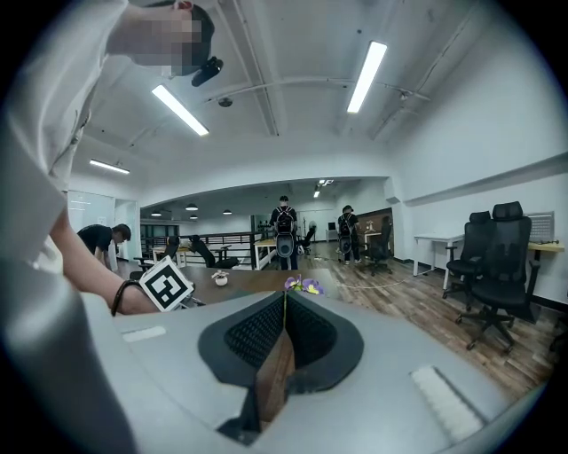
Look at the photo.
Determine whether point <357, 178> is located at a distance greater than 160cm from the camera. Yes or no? Yes.
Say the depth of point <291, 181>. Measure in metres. Roughly 2.861m from the viewpoint.
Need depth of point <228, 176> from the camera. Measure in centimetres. 292.6cm.
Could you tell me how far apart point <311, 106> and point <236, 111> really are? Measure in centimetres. Best guess: 148.6cm.
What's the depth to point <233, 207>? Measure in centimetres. Estimated at 475.6cm.
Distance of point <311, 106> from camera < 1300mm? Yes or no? No.
